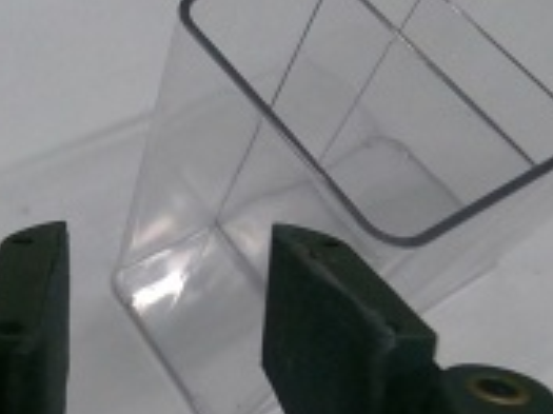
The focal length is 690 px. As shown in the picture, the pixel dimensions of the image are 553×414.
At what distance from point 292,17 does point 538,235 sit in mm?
146

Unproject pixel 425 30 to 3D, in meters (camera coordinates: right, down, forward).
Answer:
(0.041, -0.050, 0.218)

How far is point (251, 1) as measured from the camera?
14.5 cm

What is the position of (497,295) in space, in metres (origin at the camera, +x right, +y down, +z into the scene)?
(0.071, 0.030, 0.245)

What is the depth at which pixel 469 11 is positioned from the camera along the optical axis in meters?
0.224

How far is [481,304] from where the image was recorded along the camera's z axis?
9.45 inches

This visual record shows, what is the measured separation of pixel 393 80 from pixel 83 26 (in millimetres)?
115

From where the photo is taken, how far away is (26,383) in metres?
0.070

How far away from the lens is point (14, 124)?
0.225 metres

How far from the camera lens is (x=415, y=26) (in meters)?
0.211

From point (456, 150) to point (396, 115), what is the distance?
25mm

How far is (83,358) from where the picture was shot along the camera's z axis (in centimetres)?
18.6

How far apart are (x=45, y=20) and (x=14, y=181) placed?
0.077 metres

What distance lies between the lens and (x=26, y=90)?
23.5cm

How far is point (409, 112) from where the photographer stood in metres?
0.262

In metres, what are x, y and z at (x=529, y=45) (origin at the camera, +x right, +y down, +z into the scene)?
(0.072, -0.046, 0.228)
